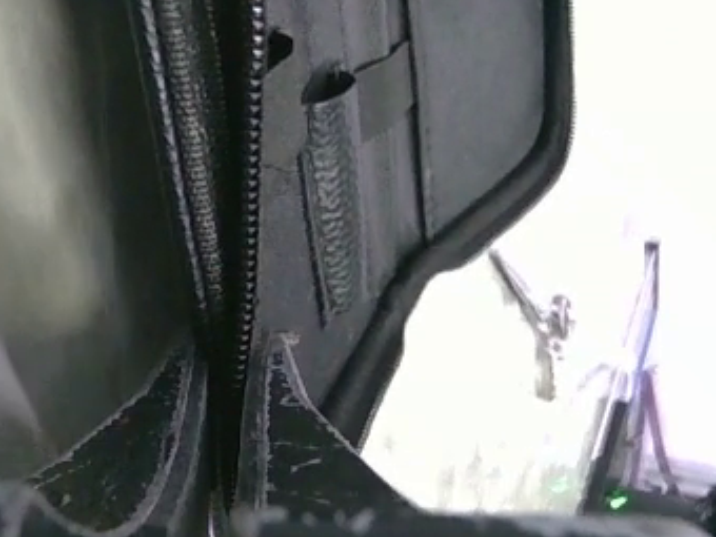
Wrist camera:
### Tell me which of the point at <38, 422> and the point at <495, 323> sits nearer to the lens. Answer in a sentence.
The nearer one is the point at <38, 422>.

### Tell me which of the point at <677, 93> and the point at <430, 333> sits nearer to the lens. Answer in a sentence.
The nearer one is the point at <430, 333>.

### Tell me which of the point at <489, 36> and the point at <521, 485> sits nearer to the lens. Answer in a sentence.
The nearer one is the point at <489, 36>.

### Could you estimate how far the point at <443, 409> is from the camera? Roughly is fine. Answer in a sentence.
The depth is 30 cm.

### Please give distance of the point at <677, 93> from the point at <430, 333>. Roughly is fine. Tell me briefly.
51 cm or so.

